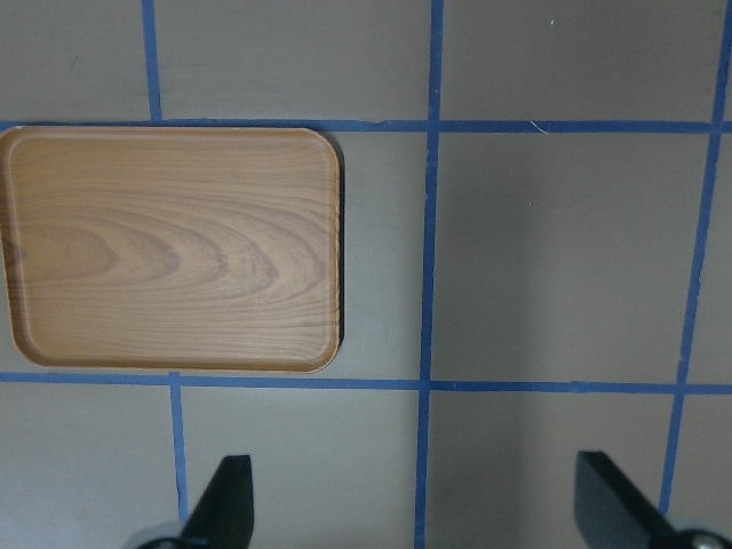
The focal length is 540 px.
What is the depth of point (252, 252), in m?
0.485
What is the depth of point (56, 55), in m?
0.455
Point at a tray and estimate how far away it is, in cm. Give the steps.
Pixel: (173, 245)
Opposite edges: (169, 368), (172, 128)
Apparent size = sqrt((172 - 169)^2 + (368 - 128)^2) = 240 px
Real size: about 22.2 cm
Distance = focal length * real size / apparent size = 540 * 22.2 / 240 = 50.0 cm
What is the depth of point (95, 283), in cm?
49.4
